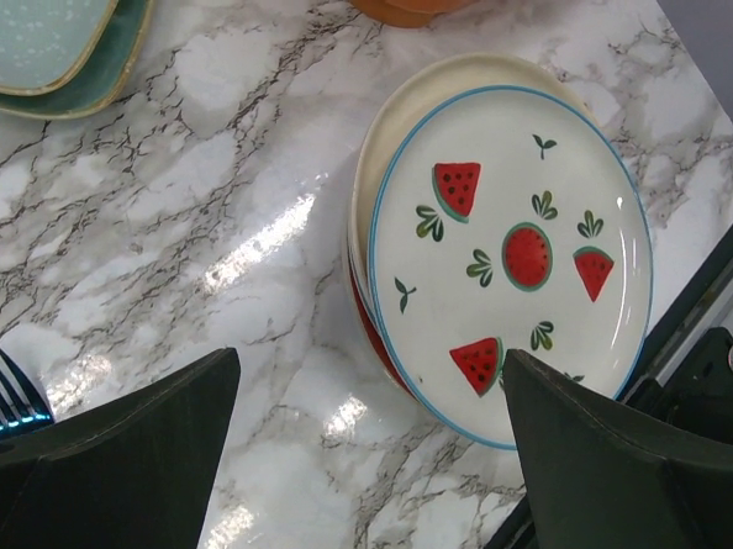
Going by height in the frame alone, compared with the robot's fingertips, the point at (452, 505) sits lower.
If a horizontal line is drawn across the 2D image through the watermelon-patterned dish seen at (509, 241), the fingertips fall below it.
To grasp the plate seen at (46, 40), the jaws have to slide left.
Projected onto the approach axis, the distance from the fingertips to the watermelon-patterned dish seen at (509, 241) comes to 12.8 cm.
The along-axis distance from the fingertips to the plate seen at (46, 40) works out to 15.6 cm.
